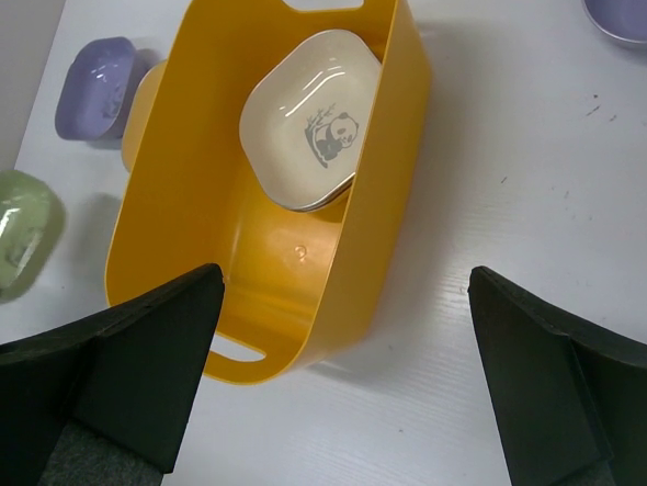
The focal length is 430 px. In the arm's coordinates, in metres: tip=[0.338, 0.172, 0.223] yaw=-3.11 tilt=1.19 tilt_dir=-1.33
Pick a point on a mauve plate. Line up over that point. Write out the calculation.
Mauve plate: at (644, 2)
Spot straight below the gripper: (478, 310)
Error right in the picture ≈ 0.139 m
Error up in the picture ≈ 0.221 m
Picture right, in the arm's axes = (cos(yaw), sin(yaw)) = (cos(-3.11), sin(-3.11)) = (-1.000, -0.032)
Picture up, in the arm's axes = (-sin(yaw), cos(yaw)) = (0.032, -1.000)
Move = error right × picture right + error up × picture up = 0.139 × (-1.000, -0.032) + 0.221 × (0.032, -1.000) = (-0.132, -0.225) m
Target = tip + move = (0.338, 0.172) + (-0.132, -0.225) = (0.206, -0.053) m
Distance to move = √((-0.132)² + (-0.225)²) = 0.261 m
Lined up already (within 0.02 m)? 0.261 ≥ 0.02, so no
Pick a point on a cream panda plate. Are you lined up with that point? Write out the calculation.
Cream panda plate: at (305, 115)
Spot straight below the gripper: (478, 310)
Error right in the picture ≈ -0.136 m
Error up in the picture ≈ 0.175 m
Picture right, in the arm's axes = (cos(yaw), sin(yaw)) = (cos(-3.11), sin(-3.11)) = (-1.000, -0.032)
Picture up, in the arm's axes = (-sin(yaw), cos(yaw)) = (0.032, -1.000)
Move = error right × picture right + error up × picture up = -0.136 × (-1.000, -0.032) + 0.175 × (0.032, -1.000) = (0.142, -0.171) m
Target = tip + move = (0.338, 0.172) + (0.142, -0.171) = (0.480, 0.001) m
Distance to move = √(0.142² + (-0.171)²) = 0.222 m
Lined up (within 0.02 m)? 0.222 ≥ 0.02, so no
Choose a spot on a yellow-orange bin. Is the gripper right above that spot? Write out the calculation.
Yellow-orange bin: at (303, 272)
Spot straight below the gripper: (478, 310)
Error right in the picture ≈ -0.156 m
Error up in the picture ≈ 0.037 m
Picture right, in the arm's axes = (cos(yaw), sin(yaw)) = (cos(-3.11), sin(-3.11)) = (-1.000, -0.032)
Picture up, in the arm's axes = (-sin(yaw), cos(yaw)) = (0.032, -1.000)
Move = error right × picture right + error up × picture up = -0.156 × (-1.000, -0.032) + 0.037 × (0.032, -1.000) = (0.157, -0.032) m
Target = tip + move = (0.338, 0.172) + (0.157, -0.032) = (0.495, 0.140) m
Distance to move = √(0.157² + (-0.032)²) = 0.160 m
Lined up (within 0.02 m)? 0.160 ≥ 0.02, so no
